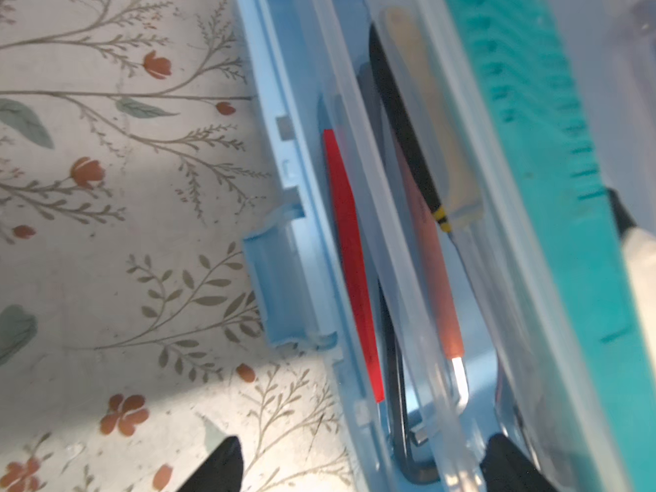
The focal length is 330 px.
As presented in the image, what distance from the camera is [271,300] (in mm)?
160

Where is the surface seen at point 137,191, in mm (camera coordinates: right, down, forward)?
(-81, -21, 155)

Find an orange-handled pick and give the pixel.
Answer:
(438, 284)

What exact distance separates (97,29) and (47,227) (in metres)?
0.082

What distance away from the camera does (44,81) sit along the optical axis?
152 millimetres

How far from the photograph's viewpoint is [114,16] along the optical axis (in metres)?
0.161

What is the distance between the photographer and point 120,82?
15.8 cm

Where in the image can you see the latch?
[279,284]

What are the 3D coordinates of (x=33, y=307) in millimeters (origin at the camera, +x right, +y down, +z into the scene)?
(-113, 23, 142)

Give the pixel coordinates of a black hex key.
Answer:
(407,461)

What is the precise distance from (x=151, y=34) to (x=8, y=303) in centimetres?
11.9

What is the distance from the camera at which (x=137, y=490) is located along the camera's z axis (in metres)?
0.142

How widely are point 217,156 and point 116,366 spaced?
0.094m

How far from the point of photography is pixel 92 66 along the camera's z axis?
0.157m

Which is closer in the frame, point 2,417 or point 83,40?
point 2,417

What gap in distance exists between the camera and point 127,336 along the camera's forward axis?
14.8 centimetres

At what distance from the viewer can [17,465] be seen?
0.135 meters

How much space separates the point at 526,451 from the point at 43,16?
0.758 ft
